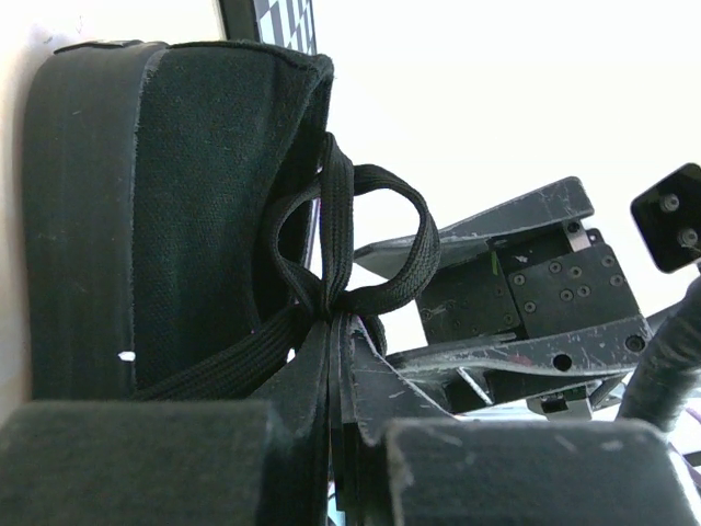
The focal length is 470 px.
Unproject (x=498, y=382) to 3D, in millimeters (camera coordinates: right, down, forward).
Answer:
(71, 58, 230)

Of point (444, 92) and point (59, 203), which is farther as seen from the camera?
point (444, 92)

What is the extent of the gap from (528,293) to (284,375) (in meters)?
0.169

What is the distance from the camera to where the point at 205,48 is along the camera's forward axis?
0.405ft

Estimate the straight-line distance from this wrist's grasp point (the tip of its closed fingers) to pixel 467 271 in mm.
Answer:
117

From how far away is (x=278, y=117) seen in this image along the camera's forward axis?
0.129m

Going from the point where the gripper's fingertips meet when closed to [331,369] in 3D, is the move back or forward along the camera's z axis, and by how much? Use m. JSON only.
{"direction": "back", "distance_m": 0.048}

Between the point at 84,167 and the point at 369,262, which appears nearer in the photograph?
the point at 84,167

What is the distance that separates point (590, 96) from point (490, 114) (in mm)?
135

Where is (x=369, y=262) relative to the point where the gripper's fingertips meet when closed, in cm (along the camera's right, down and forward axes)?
(1.2, -2.0, 6.1)

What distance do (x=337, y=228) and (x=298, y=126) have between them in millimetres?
33

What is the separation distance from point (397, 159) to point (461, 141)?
95 millimetres

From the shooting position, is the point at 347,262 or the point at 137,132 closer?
the point at 137,132

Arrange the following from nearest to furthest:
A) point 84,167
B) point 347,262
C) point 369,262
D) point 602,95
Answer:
point 84,167
point 347,262
point 369,262
point 602,95

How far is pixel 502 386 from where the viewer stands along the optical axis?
229 mm

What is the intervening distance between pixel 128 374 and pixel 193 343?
17 mm

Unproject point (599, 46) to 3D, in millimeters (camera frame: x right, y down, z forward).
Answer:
(326, -283, 622)

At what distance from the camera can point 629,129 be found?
2.179 feet

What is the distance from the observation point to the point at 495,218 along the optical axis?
0.753 ft

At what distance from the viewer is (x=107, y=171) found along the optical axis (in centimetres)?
10.9

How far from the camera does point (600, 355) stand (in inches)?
8.02

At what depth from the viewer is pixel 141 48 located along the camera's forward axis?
0.394 feet

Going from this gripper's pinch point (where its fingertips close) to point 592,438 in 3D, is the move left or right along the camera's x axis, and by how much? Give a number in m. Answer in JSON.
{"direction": "right", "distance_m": 0.021}

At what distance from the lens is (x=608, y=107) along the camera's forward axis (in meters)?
0.654

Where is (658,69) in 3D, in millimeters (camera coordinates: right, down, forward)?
(407, -255, 629)

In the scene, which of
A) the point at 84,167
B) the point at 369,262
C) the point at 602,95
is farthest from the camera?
the point at 602,95

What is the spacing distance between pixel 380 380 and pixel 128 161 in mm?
76
